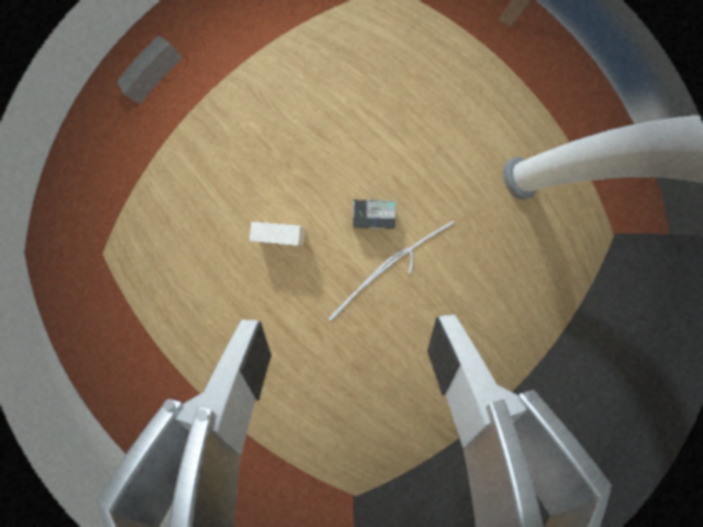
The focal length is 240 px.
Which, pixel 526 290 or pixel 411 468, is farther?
pixel 411 468

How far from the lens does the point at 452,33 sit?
0.352 metres

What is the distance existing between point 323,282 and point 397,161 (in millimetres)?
250

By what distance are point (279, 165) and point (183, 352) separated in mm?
455

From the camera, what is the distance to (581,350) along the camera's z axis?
33.0 centimetres

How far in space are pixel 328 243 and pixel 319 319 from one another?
0.440 ft

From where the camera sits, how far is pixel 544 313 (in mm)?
413

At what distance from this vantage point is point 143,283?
399mm

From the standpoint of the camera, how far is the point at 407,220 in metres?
0.394

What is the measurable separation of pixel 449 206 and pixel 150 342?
2079 millimetres

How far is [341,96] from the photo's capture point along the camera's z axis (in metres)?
0.372

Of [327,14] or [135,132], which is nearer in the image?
[327,14]

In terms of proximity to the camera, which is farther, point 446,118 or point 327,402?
point 327,402

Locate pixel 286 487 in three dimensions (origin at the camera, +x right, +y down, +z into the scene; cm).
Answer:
(-60.6, 208.7, 141.4)

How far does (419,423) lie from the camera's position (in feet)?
1.416

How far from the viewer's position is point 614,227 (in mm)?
1234

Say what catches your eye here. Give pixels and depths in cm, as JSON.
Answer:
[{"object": "block", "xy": [278, 233], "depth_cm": 35.0}, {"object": "box", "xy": [374, 214], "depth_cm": 36.5}]

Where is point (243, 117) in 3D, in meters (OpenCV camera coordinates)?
(-0.215, -0.292, 0.372)
